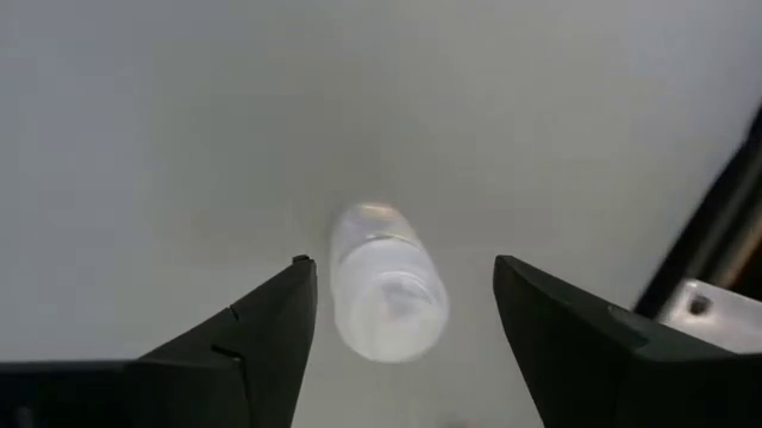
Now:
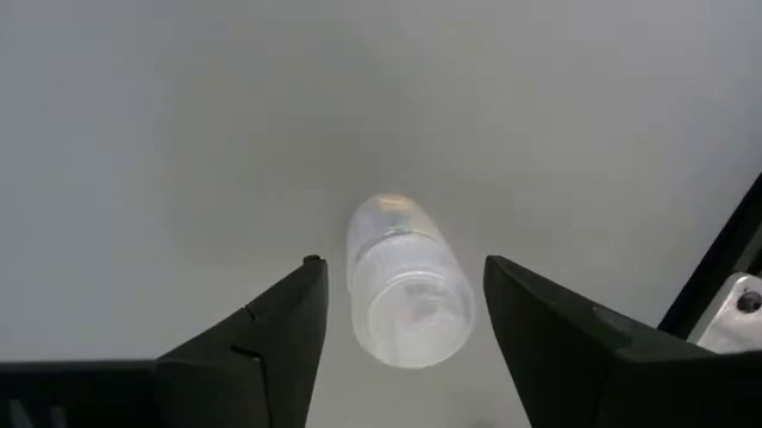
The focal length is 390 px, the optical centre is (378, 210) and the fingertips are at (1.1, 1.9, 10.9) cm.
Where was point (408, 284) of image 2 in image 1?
[387, 284]
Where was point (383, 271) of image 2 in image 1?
[365, 272]
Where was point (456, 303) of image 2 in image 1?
[431, 302]
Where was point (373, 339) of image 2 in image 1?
[354, 336]
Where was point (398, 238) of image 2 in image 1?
[379, 242]
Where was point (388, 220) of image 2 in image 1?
[371, 225]
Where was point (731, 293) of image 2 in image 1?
[683, 297]
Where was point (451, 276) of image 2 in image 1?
[427, 277]
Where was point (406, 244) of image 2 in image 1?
[386, 247]
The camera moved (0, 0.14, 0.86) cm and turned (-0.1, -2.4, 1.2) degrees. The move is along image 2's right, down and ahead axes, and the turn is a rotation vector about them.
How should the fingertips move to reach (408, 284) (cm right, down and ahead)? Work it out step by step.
Same point in image 1: (387, 284)
Lens distortion: small
With the camera's turn undone = (387, 284) rotated by (0.1, 2.4, -1.2) degrees = (405, 283)
Parallax in x = 405 - 408 = -3 px, too small to triangulate
Depth by eye: about 9.4 cm
Right of the camera = (x - centre x) * depth / focal length = (408 - 378) * 9.4 / 390 = 0.7 cm
Down from the camera = (y - centre y) * depth / focal length = (284 - 210) * 9.4 / 390 = 1.8 cm
From the fingertips = (right, down, depth) - fingertips = (0.7, 1.8, 9.4) - (1.1, 1.9, 10.9) = (-0.4, -0.1, -1.5) cm
Would the fingertips close on that exact spot? yes
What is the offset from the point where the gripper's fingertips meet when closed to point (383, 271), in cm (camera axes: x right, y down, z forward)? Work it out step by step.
Same point in image 1: (365, 272)
Lens distortion: small
With the camera's turn undone = (365, 272) rotated by (0.1, 2.4, -1.2) degrees = (383, 271)
Parallax in x = 383 - 383 = 0 px, too small to triangulate
Depth by eye: about 9.7 cm
Right of the camera = (x - centre x) * depth / focal length = (383 - 378) * 9.7 / 390 = 0.1 cm
Down from the camera = (y - centre y) * depth / focal length = (271 - 210) * 9.7 / 390 = 1.5 cm
From the fingertips = (right, down, depth) - fingertips = (0.1, 1.5, 9.7) - (1.1, 1.9, 10.9) = (-1.0, -0.4, -1.2) cm
Would the fingertips close on that exact spot? yes
